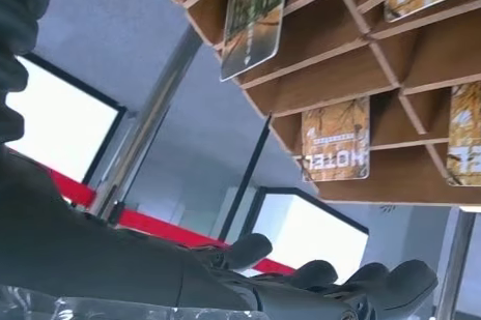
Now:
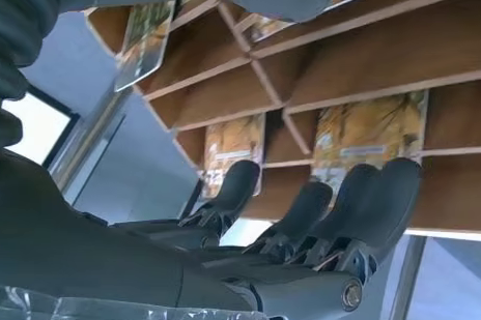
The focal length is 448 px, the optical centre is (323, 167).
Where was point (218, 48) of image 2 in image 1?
[325, 32]
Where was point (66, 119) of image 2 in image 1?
[114, 113]
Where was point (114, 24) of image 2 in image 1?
[212, 14]
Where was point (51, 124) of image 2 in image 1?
[101, 118]
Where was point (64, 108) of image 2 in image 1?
[112, 102]
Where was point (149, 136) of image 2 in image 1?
[194, 125]
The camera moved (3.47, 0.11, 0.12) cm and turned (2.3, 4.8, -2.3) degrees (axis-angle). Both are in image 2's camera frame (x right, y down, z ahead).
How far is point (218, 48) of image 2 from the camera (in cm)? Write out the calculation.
Match in image 1: (325, 32)
Lens distortion: small
With the camera's turn undone = (325, 32) rotated by (-2.3, -4.8, 2.3) degrees = (293, 51)
Disparity in x = 293 − 218 = 75 px
Pixels from centre = 293 − 323 = -30 px
Depth = (focal length × move right − pixels from centre × move ahead) / disparity = (448 × 3.47 − (-30) × 0.12) / 75 = (1554.56 − (-3.6)) / 75 = 1558.16 / 75 = 20.8 cm
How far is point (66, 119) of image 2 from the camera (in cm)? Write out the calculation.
Match in image 1: (114, 113)
Lens distortion: small
With the camera's turn undone = (114, 113) rotated by (-2.3, -4.8, 2.3) degrees = (70, 120)
Disparity in x = 70 − 66 = 4 px, too small to triangulate
Depth by eye ≈ 286.3 cm
